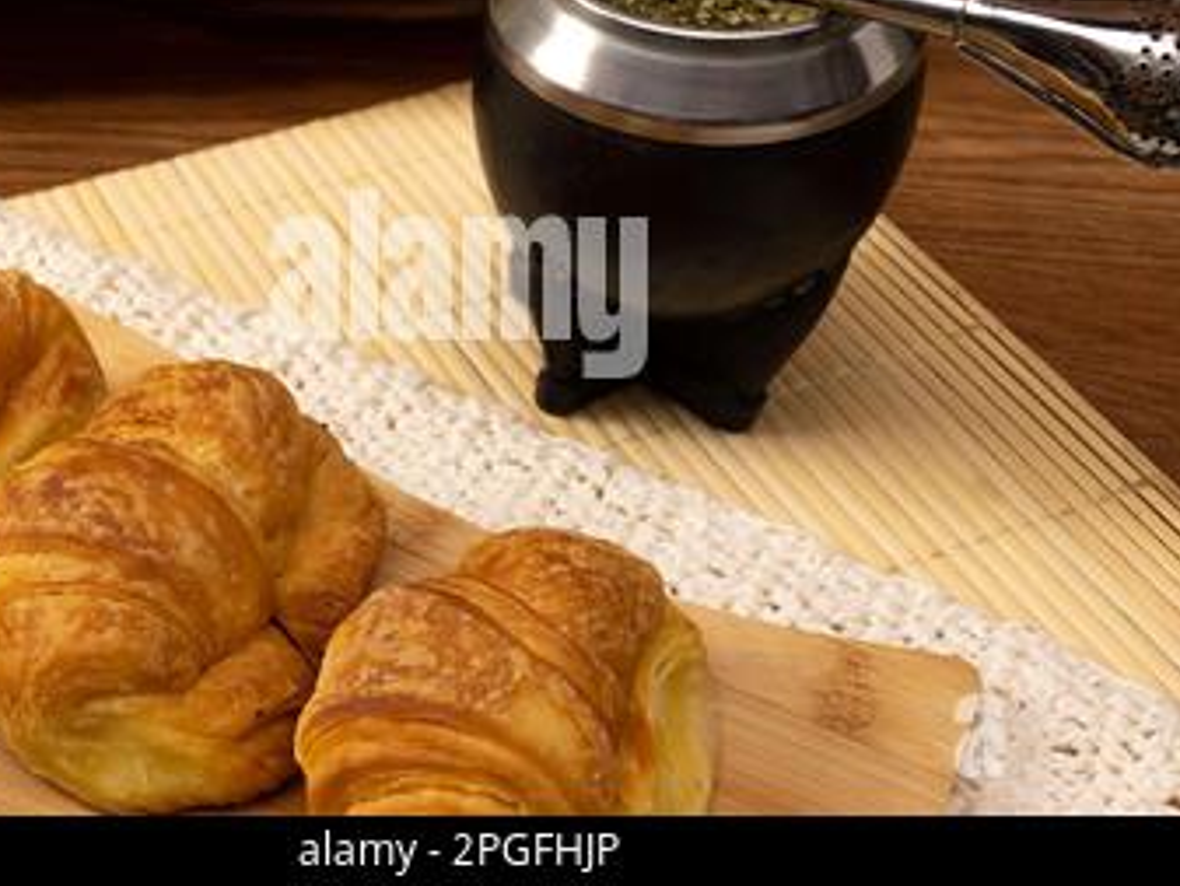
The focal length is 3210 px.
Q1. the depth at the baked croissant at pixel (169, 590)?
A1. 57 centimetres

